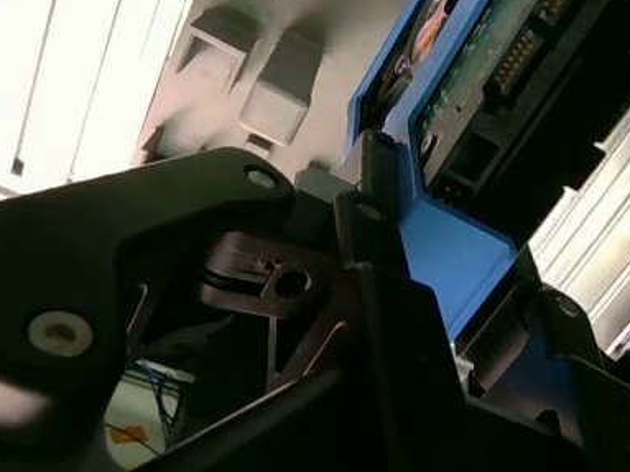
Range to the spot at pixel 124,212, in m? 0.092 meters or so.
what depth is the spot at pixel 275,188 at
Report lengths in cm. Somewhere near 11.2 centimeters.
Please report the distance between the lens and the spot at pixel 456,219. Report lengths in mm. Approximately 127 millimeters.
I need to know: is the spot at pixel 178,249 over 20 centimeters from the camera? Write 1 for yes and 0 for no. 0
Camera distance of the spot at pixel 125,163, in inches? Somewhere near 20.2 inches.
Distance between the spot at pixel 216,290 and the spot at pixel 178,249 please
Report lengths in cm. Around 1.4 centimeters.
